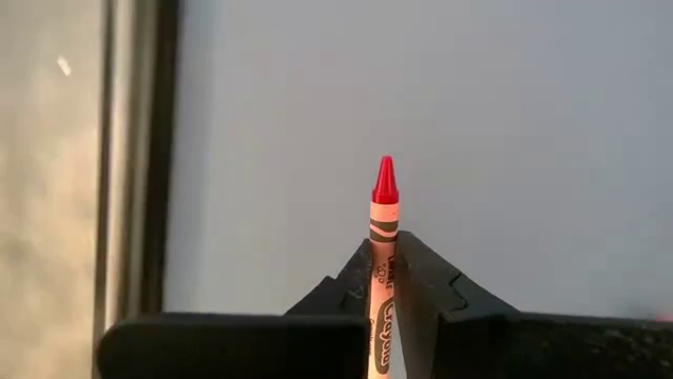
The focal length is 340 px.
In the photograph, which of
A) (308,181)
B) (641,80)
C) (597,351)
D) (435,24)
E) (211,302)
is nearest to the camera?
(597,351)

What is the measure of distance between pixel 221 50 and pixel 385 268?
0.536 ft

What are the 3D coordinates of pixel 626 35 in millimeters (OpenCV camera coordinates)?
(108, -59, 126)

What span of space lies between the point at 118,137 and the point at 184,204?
0.056 metres

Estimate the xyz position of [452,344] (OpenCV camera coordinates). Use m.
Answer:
(0.017, 0.022, 0.050)

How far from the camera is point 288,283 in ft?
0.586

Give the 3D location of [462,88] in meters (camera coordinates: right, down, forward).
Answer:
(0.053, -0.045, 0.147)

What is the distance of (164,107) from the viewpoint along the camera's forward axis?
7.76 inches

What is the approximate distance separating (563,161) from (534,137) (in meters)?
0.014

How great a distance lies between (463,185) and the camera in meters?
0.148

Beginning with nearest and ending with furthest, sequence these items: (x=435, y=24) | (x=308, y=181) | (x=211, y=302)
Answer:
(x=435, y=24)
(x=308, y=181)
(x=211, y=302)

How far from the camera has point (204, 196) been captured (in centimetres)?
19.7

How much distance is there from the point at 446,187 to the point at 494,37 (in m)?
0.066

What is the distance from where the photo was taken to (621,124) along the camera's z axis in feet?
0.418

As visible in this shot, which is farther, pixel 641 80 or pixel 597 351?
pixel 641 80

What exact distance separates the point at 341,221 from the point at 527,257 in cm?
8.3

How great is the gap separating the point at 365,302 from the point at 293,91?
136 millimetres

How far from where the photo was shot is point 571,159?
0.133 meters

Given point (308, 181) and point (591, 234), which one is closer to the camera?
point (591, 234)

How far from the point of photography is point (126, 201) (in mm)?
196

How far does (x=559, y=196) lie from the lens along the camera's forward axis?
135mm

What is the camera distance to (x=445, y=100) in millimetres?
150

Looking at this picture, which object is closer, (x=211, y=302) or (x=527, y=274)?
(x=527, y=274)
